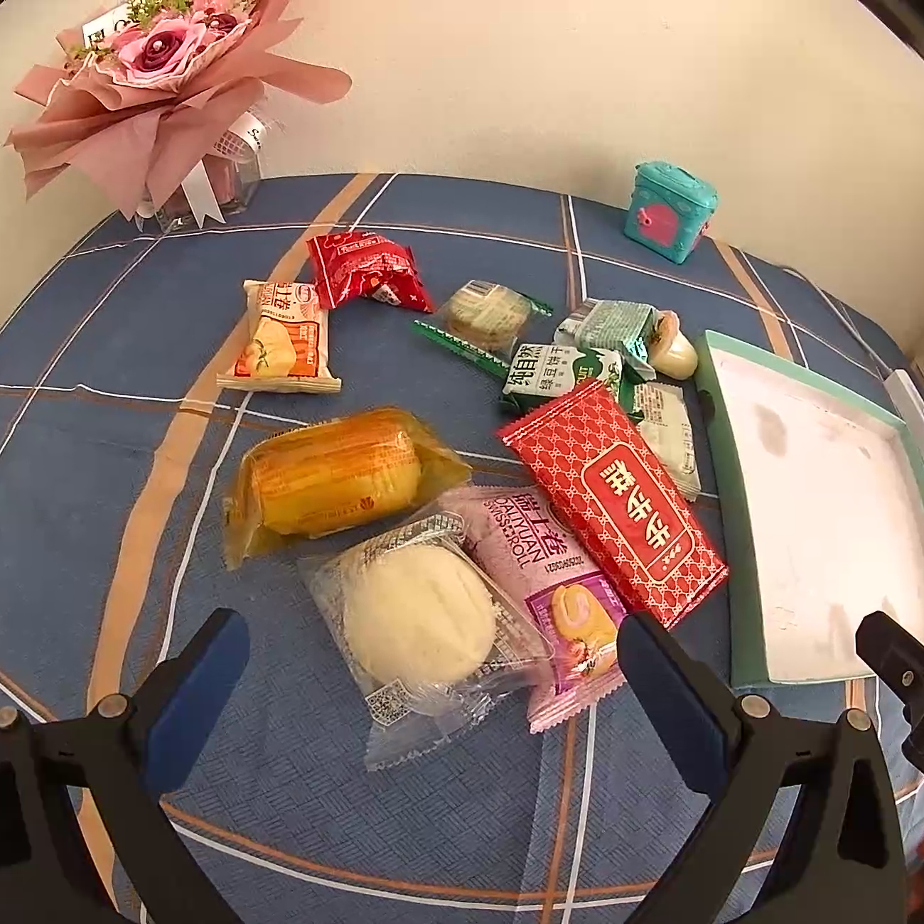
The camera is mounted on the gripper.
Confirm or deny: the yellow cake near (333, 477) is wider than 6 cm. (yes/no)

no

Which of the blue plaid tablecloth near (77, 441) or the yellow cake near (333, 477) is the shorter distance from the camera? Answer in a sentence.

Comparing the blue plaid tablecloth near (77, 441) with the yellow cake near (333, 477), the nearer to the camera is the yellow cake.

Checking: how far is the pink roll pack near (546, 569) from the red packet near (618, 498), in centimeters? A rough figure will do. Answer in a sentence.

The real-world distance between the pink roll pack near (546, 569) and the red packet near (618, 498) is approximately 4 cm.

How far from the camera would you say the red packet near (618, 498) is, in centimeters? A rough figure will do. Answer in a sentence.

From where the picture was taken, the red packet near (618, 498) is about 17 cm away.

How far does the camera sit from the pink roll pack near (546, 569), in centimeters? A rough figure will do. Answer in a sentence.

The distance from the camera to the pink roll pack near (546, 569) is 16 cm.

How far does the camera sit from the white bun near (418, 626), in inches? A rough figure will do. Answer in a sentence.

Along the camera's viewing axis, the white bun near (418, 626) is 6 in out.

